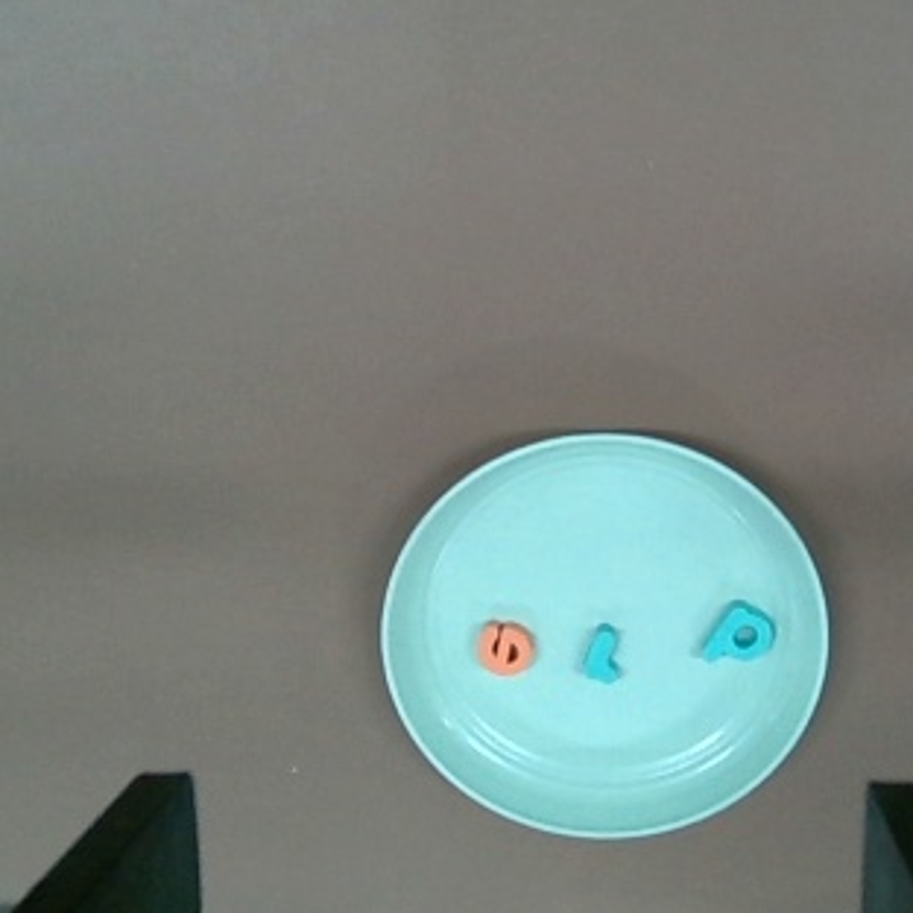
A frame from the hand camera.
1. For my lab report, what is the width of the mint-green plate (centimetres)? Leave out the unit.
19.6
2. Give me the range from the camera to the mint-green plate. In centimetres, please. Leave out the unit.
50.8
